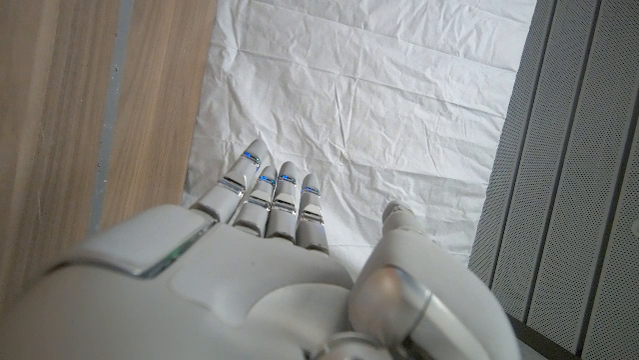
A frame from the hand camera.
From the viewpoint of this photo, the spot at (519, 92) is 131.2 cm away.
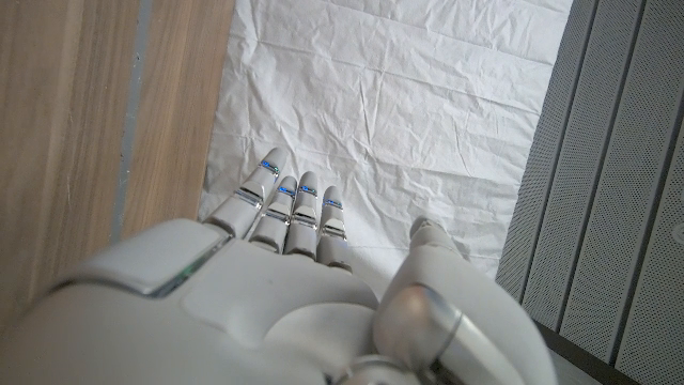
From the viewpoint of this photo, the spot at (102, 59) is 22.7 cm away.
